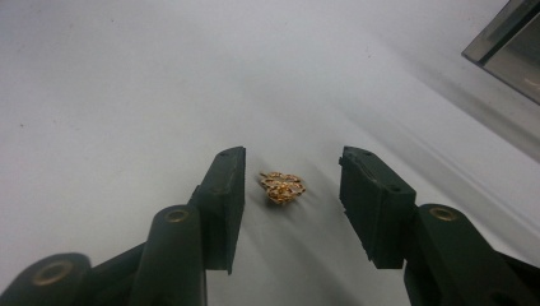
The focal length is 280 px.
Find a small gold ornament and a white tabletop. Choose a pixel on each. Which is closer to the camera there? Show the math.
Small gold ornament: at (283, 186), depth ≈ 10.9 cm
White tabletop: at (127, 96), depth ≈ 13.5 cm
Comparison: 10.9 < 13.5
Closer: small gold ornament
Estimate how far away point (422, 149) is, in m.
0.12
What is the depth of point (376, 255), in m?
0.07
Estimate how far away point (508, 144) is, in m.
0.12
